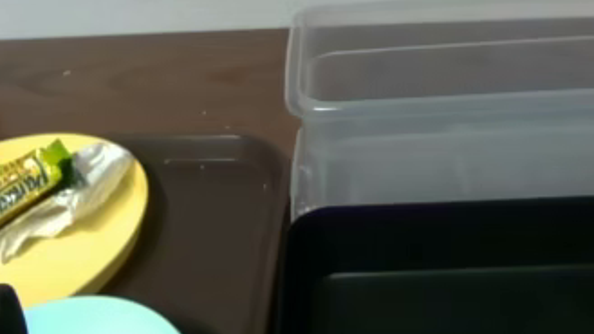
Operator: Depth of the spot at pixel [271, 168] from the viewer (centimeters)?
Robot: ~40.8 cm
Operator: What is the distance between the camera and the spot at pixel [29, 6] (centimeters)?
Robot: ~61.9 cm
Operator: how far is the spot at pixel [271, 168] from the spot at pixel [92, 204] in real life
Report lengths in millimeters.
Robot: ~119 mm
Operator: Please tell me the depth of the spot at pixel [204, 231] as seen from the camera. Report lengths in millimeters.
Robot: ~362 mm
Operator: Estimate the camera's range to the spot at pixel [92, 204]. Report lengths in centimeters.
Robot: ~36.9 cm
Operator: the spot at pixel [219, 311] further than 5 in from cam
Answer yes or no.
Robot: yes
